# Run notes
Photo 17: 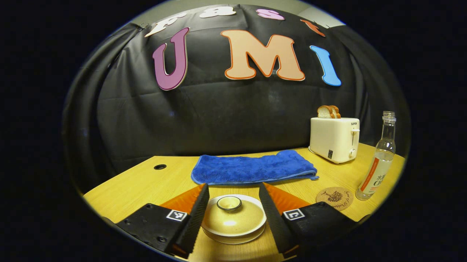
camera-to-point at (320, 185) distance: 18.9 centimeters
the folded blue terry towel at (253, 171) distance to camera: 26.2 centimeters
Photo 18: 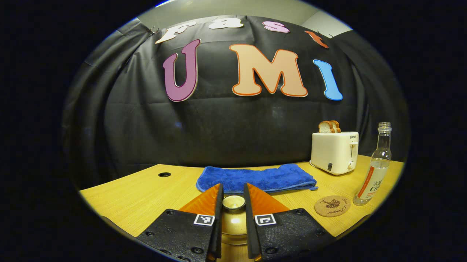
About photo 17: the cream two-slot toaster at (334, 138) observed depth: 26.1 centimeters
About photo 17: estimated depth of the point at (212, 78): 40.9 centimeters
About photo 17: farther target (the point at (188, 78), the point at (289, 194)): the point at (188, 78)
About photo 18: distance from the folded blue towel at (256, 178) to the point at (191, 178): 24.6 centimeters
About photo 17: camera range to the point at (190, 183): 27.6 centimeters
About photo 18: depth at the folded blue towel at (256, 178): 29.3 centimeters
